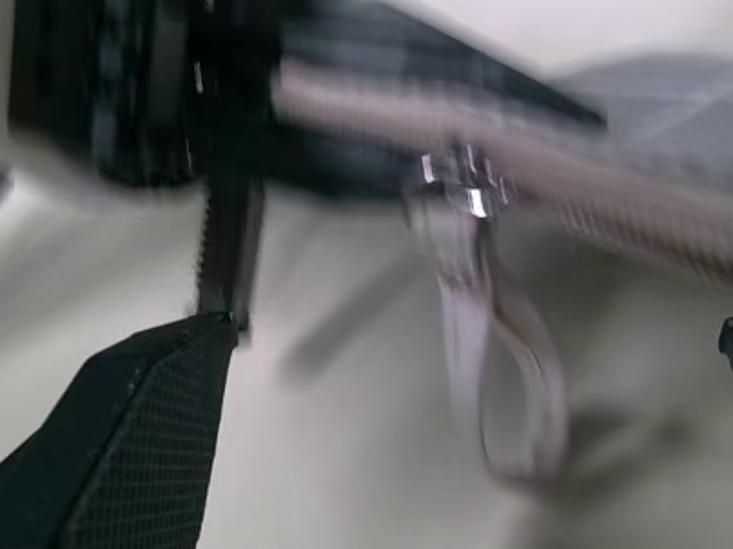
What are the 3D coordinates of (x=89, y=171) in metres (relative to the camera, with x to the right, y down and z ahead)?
(-0.047, -0.018, 0.126)

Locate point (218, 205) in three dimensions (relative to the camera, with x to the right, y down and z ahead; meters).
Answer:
(-0.029, -0.013, 0.141)

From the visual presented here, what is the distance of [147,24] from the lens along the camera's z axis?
11.9 cm

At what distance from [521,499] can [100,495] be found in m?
0.085

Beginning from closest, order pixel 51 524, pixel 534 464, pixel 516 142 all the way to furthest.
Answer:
pixel 51 524
pixel 516 142
pixel 534 464

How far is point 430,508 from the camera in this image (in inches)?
5.20

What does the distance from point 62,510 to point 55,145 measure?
8.4 centimetres

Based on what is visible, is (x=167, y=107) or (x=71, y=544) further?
(x=167, y=107)

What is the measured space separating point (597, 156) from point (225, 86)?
7.1cm

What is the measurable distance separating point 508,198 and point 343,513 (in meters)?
0.075

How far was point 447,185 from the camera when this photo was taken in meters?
0.099

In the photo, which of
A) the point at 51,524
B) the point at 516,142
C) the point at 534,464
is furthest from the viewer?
the point at 534,464

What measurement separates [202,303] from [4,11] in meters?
0.062

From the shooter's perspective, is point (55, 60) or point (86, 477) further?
point (55, 60)

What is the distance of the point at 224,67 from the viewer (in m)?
0.129

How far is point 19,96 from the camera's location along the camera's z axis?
12.5 centimetres

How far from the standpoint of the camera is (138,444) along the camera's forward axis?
6.9 cm

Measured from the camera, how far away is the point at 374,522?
13.4 cm

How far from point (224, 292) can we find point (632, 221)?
0.286ft

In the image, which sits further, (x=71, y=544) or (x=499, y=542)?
(x=499, y=542)

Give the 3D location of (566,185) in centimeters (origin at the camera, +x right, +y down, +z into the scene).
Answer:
(2.5, -1.1, 8.8)

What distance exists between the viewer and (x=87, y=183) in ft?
0.422

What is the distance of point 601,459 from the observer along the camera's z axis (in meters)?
0.125
